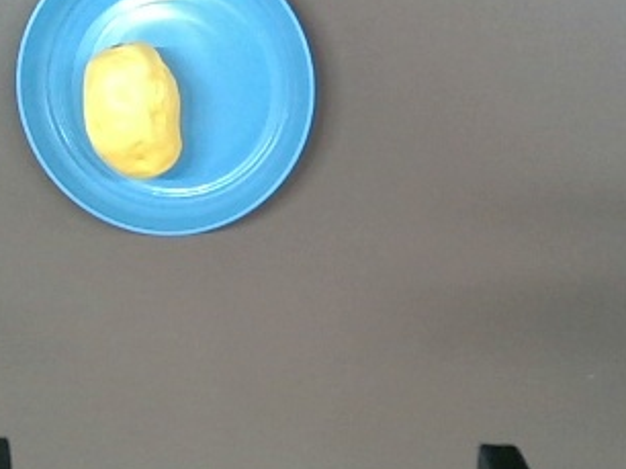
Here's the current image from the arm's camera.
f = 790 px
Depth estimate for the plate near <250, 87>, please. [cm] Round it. 54 centimetres
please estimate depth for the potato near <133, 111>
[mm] 504 millimetres
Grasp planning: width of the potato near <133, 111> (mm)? 61 millimetres
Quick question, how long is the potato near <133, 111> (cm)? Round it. 9 centimetres
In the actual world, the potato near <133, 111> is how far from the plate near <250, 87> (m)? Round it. 0.08 metres
